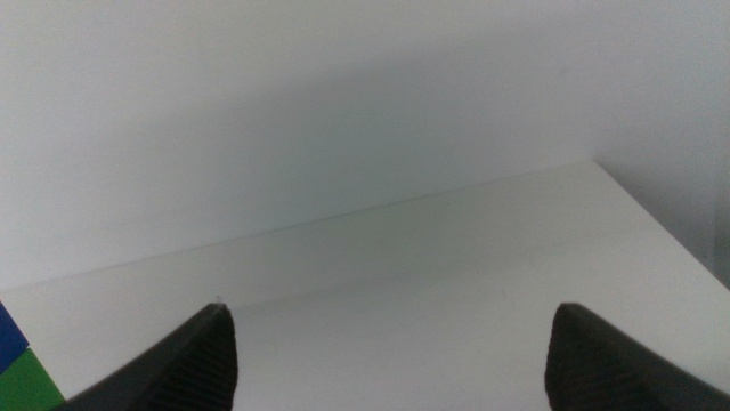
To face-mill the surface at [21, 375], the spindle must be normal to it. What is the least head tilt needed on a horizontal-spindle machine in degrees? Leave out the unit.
8
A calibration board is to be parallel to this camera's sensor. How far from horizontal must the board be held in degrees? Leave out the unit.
67
